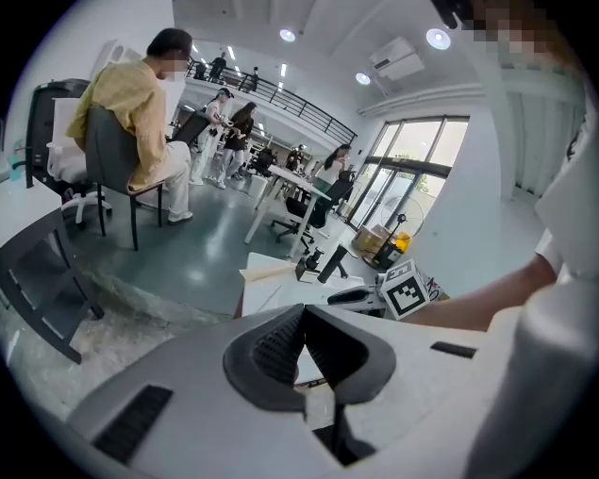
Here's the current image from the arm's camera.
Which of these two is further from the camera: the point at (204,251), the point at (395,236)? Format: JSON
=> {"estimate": "point at (395,236)"}
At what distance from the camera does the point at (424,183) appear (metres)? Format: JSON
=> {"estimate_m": 2.67}
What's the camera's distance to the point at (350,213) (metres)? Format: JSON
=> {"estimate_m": 4.73}
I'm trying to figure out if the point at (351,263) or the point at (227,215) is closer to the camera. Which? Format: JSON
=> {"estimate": "point at (227,215)"}
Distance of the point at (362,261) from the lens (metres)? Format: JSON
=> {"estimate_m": 2.52}
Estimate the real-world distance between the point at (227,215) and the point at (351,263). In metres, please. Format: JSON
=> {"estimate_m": 1.94}
